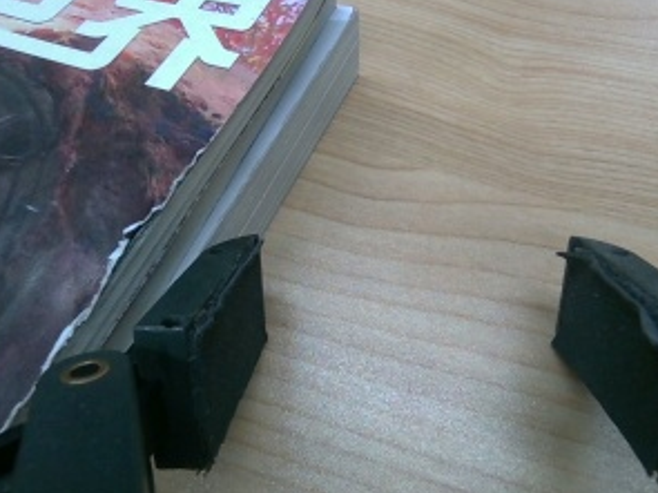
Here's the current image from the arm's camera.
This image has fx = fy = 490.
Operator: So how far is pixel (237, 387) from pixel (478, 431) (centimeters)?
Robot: That's roughly 4.9 centimeters.
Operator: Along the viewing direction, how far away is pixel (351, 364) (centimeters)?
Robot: It's 10.3 centimeters away.
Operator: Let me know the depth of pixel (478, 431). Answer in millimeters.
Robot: I'd estimate 95 millimeters.
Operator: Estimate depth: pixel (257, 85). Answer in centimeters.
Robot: Depth: 9.7 centimeters.
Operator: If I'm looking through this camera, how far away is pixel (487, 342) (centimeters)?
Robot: Roughly 10.3 centimeters from the viewpoint.
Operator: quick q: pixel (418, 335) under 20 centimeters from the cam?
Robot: yes
